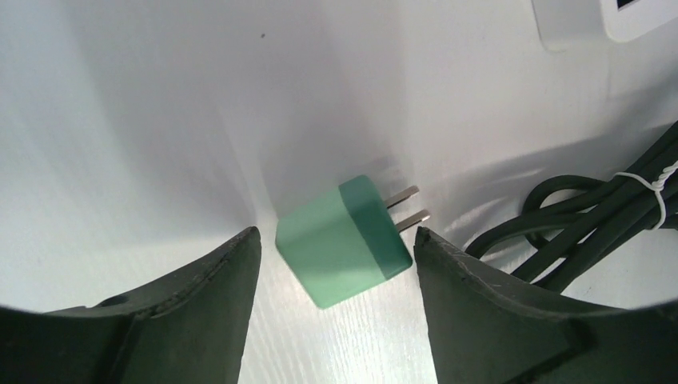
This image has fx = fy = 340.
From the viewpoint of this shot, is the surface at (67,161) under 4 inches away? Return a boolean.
False

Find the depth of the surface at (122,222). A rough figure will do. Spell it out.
Six inches

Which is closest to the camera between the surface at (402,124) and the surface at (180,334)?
The surface at (180,334)

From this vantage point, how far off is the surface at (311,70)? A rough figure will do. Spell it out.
Five inches

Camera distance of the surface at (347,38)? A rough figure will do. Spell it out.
Five inches

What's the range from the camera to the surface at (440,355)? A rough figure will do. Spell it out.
Four inches

